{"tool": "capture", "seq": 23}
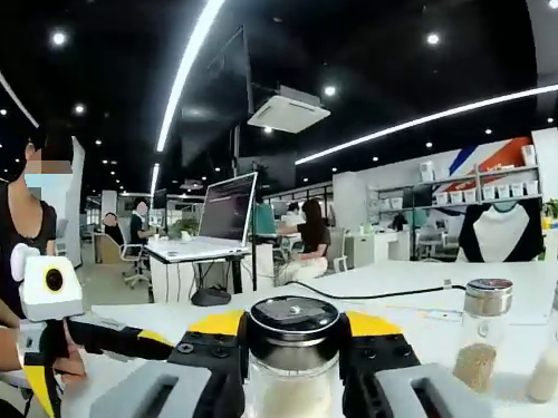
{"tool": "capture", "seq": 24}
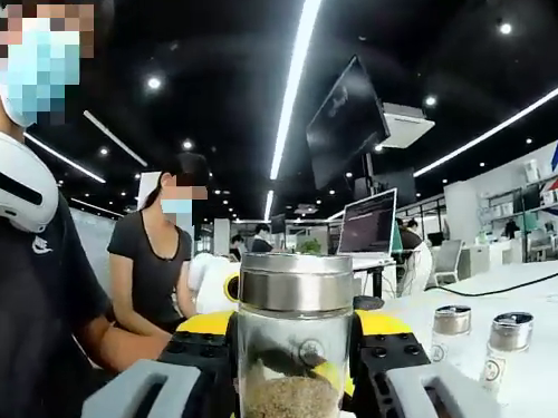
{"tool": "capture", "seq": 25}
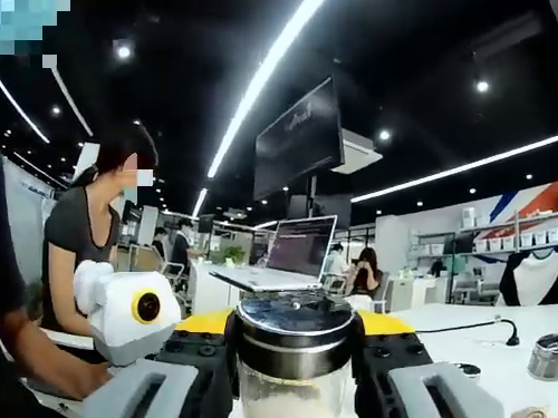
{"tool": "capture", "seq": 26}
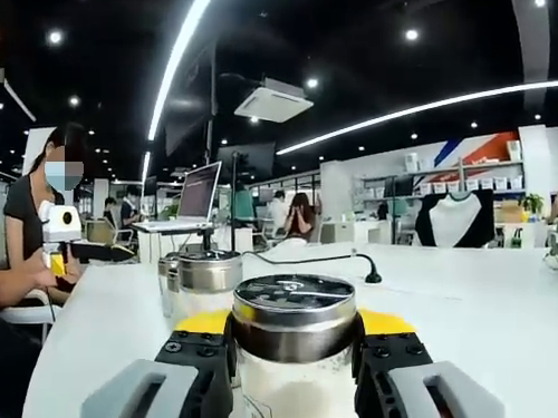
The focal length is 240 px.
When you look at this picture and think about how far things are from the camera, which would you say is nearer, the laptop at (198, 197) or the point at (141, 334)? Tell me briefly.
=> The point at (141, 334), it seems.
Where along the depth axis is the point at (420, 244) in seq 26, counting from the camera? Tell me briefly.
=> Somewhere near 1.01 m.
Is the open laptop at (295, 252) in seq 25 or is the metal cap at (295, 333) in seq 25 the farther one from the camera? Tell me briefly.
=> The open laptop is further away.
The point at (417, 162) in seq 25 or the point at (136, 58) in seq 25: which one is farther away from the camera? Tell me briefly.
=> The point at (417, 162) in seq 25 is further away.
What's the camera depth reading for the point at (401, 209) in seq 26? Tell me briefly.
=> 3.57 m from the camera.
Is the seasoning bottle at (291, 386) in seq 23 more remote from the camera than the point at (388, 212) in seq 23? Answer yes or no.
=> No.
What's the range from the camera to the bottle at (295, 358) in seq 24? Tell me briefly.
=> It's 0.08 m away.
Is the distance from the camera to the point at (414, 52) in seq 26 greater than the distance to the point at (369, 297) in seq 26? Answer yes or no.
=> Yes.
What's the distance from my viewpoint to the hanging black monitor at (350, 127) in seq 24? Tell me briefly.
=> Roughly 0.81 m.
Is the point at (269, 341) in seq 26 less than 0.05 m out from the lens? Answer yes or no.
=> No.
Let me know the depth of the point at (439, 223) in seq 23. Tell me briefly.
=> The point at (439, 223) in seq 23 sits about 4.01 m away.
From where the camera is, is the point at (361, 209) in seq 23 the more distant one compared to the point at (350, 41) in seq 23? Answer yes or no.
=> Yes.
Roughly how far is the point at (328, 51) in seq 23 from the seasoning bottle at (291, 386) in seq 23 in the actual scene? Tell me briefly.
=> My estimate is 3.11 m.
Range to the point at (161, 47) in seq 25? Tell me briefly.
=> 2.09 m or so.
